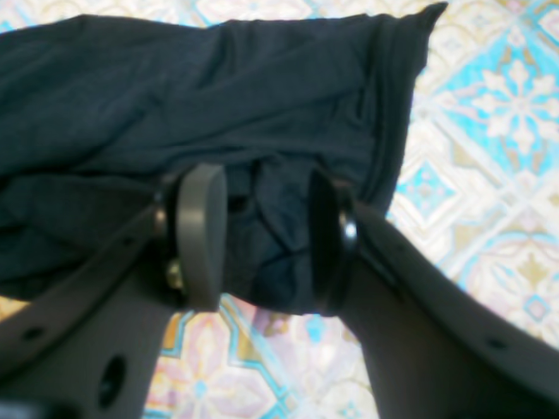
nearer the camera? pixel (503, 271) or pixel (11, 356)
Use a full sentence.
Of pixel (503, 271) and pixel (11, 356), the one in front from the camera's view is pixel (11, 356).
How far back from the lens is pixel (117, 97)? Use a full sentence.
The distance between the lens and pixel (117, 97) is 196 millimetres.
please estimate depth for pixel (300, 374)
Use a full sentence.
The distance from the camera to pixel (300, 374) is 193 millimetres.
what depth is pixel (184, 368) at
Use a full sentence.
Pixel (184, 368) sits 193 millimetres from the camera.
